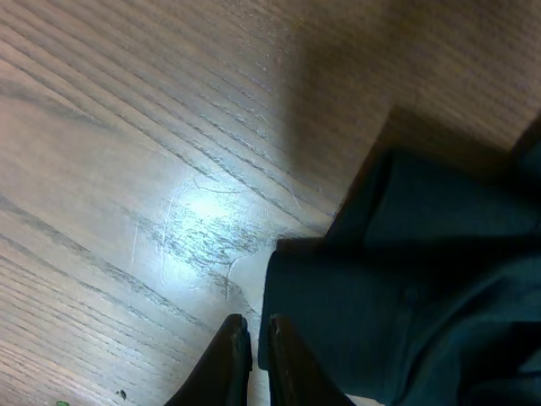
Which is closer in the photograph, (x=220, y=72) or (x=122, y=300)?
(x=220, y=72)

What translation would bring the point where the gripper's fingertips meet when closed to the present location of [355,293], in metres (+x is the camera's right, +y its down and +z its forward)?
(0.042, 0.006, 0.069)

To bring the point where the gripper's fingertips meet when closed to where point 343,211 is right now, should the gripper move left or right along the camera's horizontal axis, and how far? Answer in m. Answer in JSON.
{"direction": "right", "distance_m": 0.039}

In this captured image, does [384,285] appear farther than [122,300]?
No

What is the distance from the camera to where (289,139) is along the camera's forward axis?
0.168m

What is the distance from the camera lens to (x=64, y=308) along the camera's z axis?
199 mm

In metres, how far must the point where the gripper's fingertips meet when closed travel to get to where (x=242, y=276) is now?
0.093

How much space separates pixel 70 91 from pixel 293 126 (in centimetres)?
10.5

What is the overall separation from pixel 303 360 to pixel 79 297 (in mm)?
172

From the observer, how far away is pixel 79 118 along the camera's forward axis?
17.0cm

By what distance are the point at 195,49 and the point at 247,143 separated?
0.047 m

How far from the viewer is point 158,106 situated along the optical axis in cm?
16.7

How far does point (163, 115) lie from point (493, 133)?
14.8 cm

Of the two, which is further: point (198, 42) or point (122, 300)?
point (122, 300)

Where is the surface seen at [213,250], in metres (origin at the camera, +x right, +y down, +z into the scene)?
(-0.029, 0.024, 0.185)

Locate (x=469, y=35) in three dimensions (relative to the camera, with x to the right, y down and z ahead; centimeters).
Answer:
(8.2, -6.9, 15.3)

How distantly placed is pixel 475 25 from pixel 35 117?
0.201 m

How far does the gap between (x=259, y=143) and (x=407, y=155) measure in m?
0.065

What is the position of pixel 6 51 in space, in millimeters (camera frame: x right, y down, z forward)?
(-122, -70, 163)

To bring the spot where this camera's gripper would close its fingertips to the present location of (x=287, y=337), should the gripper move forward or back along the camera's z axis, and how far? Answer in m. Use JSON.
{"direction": "back", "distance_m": 0.018}

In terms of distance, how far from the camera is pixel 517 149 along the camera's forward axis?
165mm

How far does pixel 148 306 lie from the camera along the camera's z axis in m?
0.195

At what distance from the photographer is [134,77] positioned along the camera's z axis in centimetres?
16.4

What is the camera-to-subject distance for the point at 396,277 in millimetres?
164

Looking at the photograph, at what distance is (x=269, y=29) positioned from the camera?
6.16 inches
